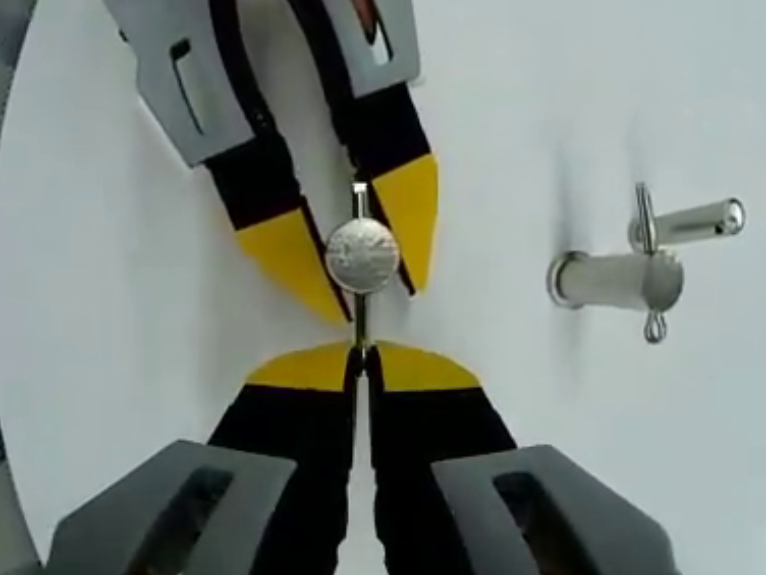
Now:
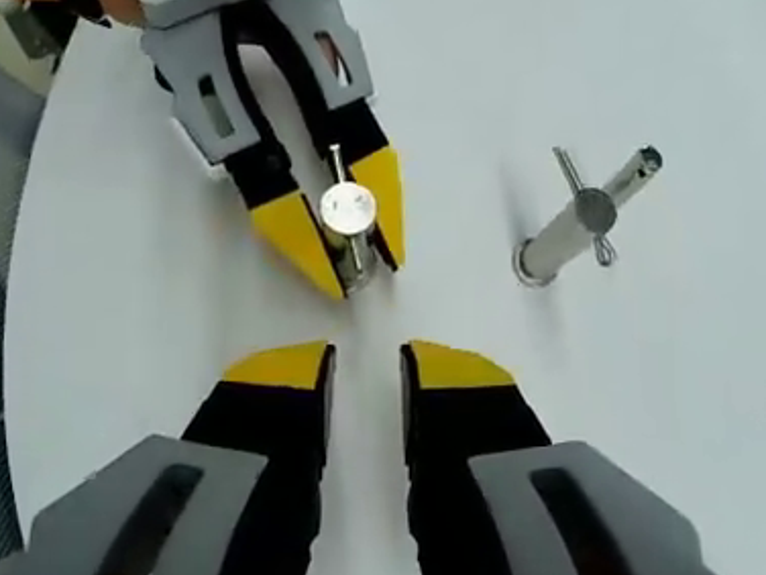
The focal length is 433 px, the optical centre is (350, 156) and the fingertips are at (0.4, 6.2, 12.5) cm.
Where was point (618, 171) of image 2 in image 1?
[689, 208]
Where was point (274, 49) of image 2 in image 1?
out of view
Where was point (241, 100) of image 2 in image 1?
[229, 79]
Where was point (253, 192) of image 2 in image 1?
[241, 208]
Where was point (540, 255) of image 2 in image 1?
[581, 286]
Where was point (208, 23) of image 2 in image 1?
out of view
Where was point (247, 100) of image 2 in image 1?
[239, 78]
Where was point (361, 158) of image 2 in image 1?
[390, 170]
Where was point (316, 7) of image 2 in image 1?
out of view
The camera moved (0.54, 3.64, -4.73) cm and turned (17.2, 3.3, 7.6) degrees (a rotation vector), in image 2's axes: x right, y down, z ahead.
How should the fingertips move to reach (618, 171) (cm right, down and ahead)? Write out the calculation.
In image 1: (689, 208)
Lens distortion: large, but it mostly cancels out here
With the camera's turn undone = (689, 208) rotated by (-17.2, -3.3, -7.6) degrees = (684, 296)
Disparity in y = 296 − 171 = 125 px
Pixels from centre = 296 − 156 = 140 px
Depth = (focal length × move down − pixels from centre × move ahead) ÷ disparity = (433 × 3.64 − 140 × (-4.73)) ÷ 125 = (1576.12 − (-662.2)) ÷ 125 = 2238.32 ÷ 125 = 17.9 cm
Right of the camera ≈ 12.9 cm
Down from the camera ≈ 0.7 cm
From the fingertips = (right, down, depth) − fingertips = (12.9, 0.7, 17.9) − (0.4, 6.2, 12.5) = (12.5, -5.5, 5.4) cm
Between the fingers? no
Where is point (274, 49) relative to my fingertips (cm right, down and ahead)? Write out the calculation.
In image 1: out of view, so can't triangulate
Estimated depth ≈ 18.9 cm
Right of the camera ≈ -3.4 cm
Down from the camera ≈ -4.8 cm
From the fingertips = (right, down, depth) − fingertips = (-3.4, -4.8, 18.9) − (0.4, 6.2, 12.5) = (-3.8, -11.0, 6.4) cm
Between the fingers? no
